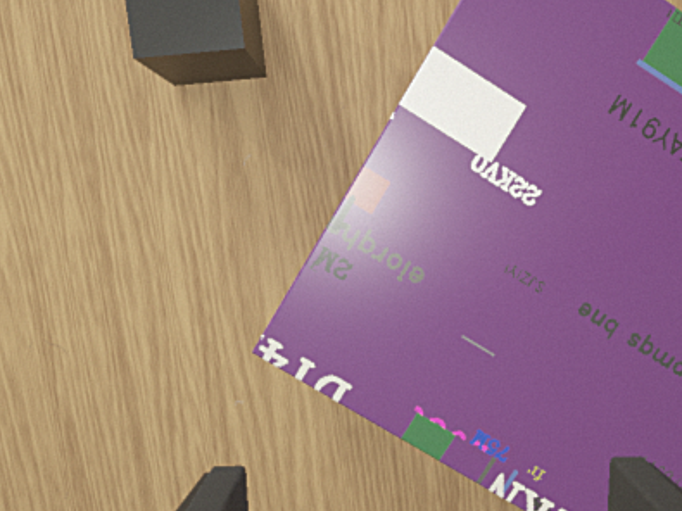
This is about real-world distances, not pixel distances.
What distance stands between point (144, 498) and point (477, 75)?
0.24 meters

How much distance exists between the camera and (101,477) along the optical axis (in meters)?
0.27

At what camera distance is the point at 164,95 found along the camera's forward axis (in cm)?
25.2

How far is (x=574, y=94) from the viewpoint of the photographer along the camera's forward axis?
0.603 feet

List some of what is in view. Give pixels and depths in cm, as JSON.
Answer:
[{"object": "cube", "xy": [192, 7], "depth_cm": 20.8}, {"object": "box", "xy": [599, 249], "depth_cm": 18.6}]

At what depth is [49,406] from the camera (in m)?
0.27

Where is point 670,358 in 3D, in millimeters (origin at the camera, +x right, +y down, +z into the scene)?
(120, 37, 187)

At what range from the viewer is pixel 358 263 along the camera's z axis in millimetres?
192

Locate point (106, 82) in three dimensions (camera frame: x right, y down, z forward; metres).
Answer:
(-0.102, -0.075, 0.254)

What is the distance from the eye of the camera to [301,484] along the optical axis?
0.851ft

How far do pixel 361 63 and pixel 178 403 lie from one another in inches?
6.98

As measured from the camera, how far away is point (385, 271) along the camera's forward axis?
0.19 meters

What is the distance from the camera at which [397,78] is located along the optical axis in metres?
0.24
